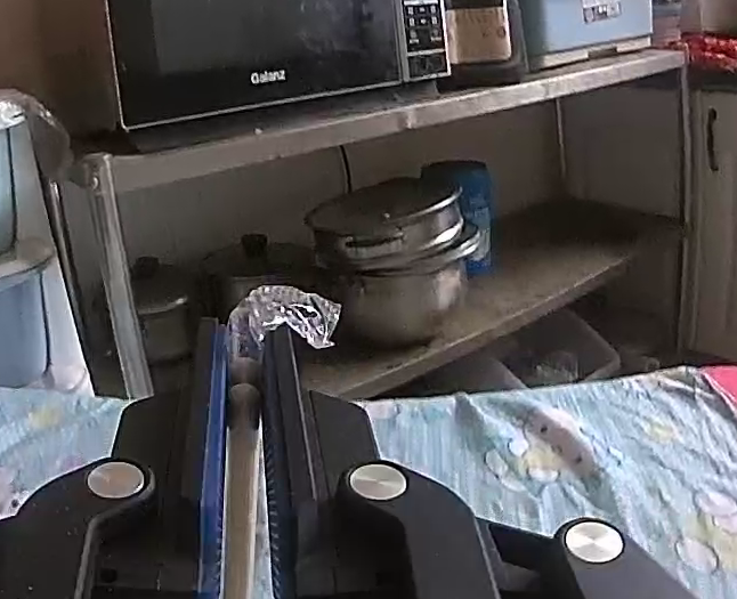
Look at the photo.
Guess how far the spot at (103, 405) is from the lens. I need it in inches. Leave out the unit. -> 24.6
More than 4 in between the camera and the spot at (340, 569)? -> Nope.
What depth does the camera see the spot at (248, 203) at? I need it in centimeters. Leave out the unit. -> 117.2
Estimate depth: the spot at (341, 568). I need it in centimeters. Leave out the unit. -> 7.7
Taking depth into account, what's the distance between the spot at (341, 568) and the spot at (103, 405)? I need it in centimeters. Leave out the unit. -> 60.5
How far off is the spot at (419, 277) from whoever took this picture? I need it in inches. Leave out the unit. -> 37.9
